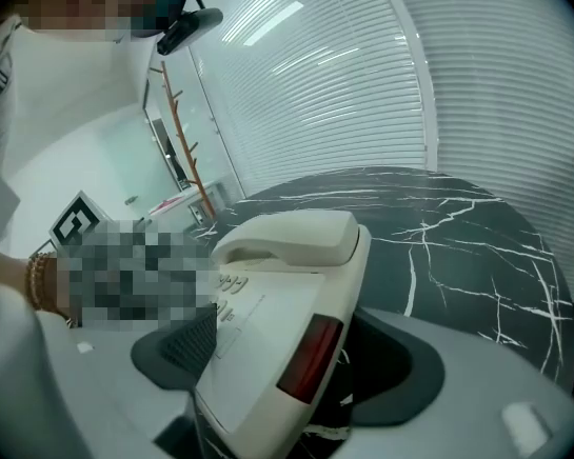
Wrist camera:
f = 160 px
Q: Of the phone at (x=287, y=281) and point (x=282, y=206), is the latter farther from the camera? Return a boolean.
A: true
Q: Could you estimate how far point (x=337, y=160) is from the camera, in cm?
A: 62.6 centimetres
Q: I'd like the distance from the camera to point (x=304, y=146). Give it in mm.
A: 684 millimetres
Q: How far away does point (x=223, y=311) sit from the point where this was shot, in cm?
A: 9.7 centimetres
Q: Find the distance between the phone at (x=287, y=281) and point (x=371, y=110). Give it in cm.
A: 63.3 centimetres
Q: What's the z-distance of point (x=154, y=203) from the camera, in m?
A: 2.674 metres
